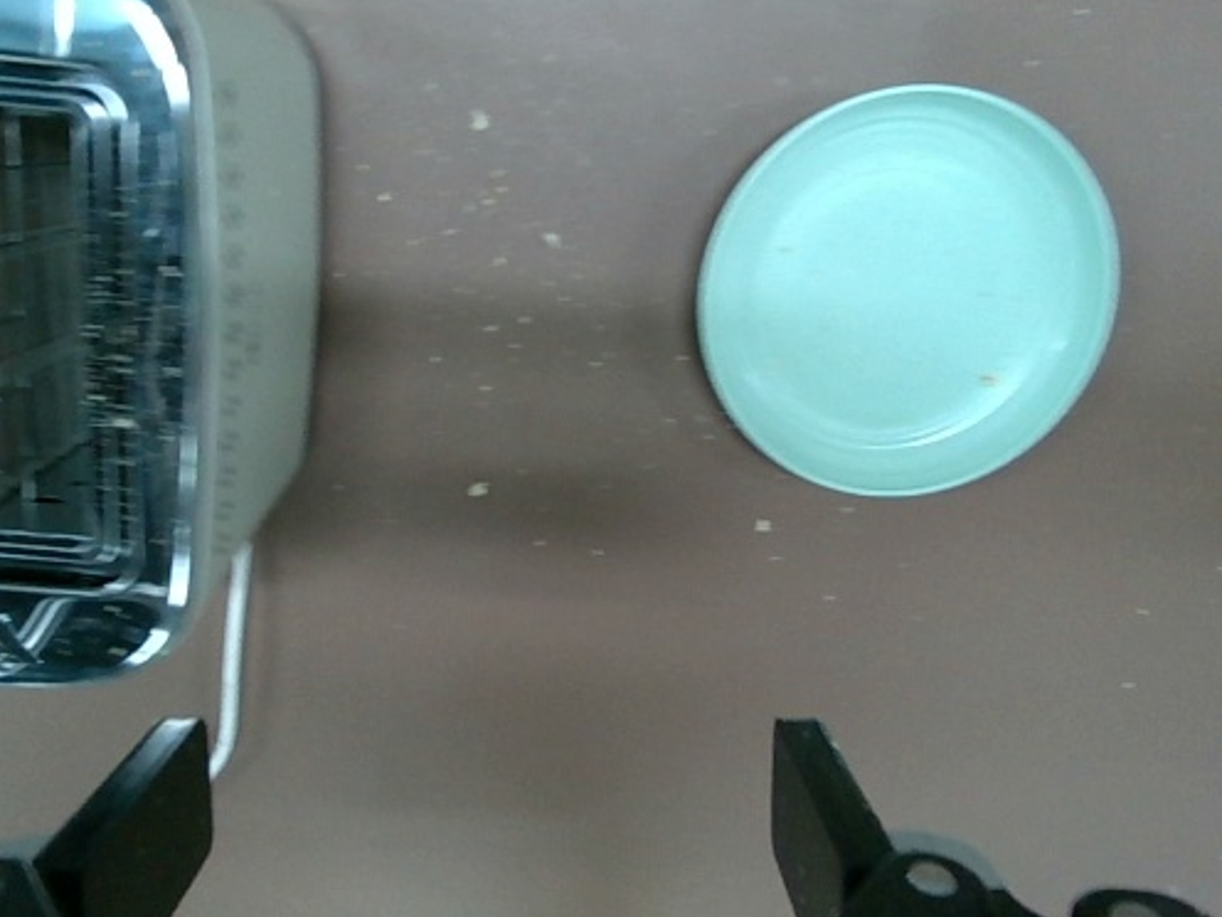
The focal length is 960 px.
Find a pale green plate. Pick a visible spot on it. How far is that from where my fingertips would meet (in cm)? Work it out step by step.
Where the fingertips would meet: at (494, 739), depth ≈ 16.4 cm
Pale green plate: at (910, 269), depth ≈ 46.3 cm
Ahead = object depth − fingertip depth = 46.3 − 16.4 = 29.9 cm
Right of the fingertips ≈ 18.3 cm
Down from the fingertips ≈ -11.5 cm
Straight-line distance = √(ahead² + right² + down²) = √(29.9² + 18.3² + (-11.5)²) = 36.9 cm
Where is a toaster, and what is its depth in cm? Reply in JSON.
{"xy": [99, 109], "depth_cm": 27.0}
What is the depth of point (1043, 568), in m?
0.512
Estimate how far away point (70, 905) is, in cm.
11.0
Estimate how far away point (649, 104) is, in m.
0.447
